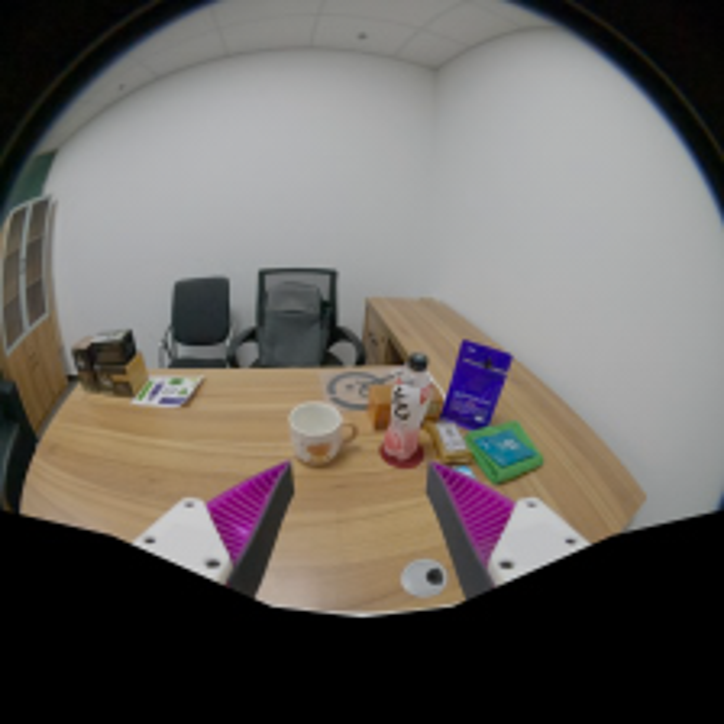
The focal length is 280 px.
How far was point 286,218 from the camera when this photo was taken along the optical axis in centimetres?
151.6

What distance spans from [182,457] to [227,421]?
0.14m

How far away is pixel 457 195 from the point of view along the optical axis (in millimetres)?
1320

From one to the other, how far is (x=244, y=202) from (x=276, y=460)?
1570 mm

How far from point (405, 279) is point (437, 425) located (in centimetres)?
145.8

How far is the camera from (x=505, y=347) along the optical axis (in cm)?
111.0

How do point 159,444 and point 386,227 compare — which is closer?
point 159,444

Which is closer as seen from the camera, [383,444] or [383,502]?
[383,502]

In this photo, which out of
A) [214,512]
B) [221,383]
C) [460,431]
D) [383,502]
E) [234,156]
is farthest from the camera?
[234,156]

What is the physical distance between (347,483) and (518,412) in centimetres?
51.4

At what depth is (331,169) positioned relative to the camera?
1427 mm

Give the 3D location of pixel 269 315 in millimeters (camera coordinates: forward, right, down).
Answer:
(1267, -434, -215)

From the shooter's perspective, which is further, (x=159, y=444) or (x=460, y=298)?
(x=460, y=298)

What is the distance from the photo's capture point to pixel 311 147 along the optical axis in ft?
4.36

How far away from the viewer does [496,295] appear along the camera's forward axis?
114.8cm

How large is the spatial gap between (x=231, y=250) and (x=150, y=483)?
1.53 m

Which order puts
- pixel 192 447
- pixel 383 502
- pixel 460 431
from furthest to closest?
pixel 460 431 > pixel 192 447 > pixel 383 502

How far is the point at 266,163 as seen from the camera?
51.85 inches

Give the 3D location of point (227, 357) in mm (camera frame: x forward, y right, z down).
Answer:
(1160, -599, -17)

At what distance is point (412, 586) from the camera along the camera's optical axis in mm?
291

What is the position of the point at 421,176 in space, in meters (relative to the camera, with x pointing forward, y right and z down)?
(1.541, 0.389, -1.215)

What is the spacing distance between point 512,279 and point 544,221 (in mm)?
305

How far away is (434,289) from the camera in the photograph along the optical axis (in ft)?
5.59
